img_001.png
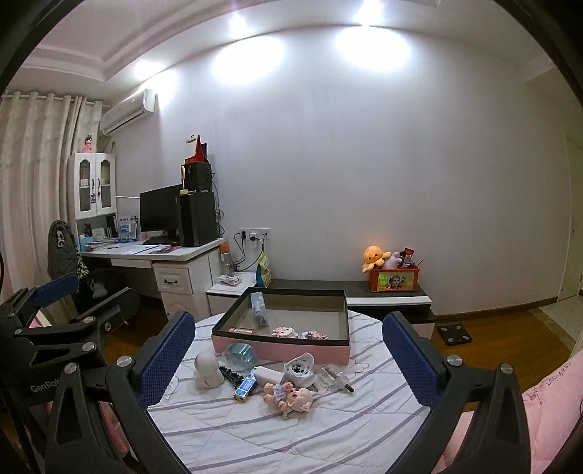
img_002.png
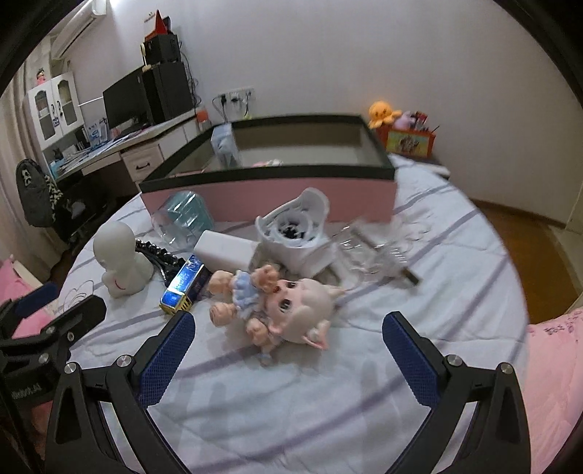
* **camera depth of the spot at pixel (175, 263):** 0.17 m
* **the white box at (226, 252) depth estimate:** 0.15 m
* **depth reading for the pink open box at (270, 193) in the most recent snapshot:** 0.20 m
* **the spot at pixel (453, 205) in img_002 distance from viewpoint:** 0.21 m
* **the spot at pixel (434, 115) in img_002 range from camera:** 0.95 m
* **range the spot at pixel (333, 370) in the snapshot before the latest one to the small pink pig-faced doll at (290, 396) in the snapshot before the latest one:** 0.11 m
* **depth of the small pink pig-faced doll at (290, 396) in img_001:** 0.28 m
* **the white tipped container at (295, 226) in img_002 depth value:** 0.17 m
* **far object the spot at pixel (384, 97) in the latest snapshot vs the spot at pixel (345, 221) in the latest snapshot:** the spot at pixel (384, 97) in the latest snapshot
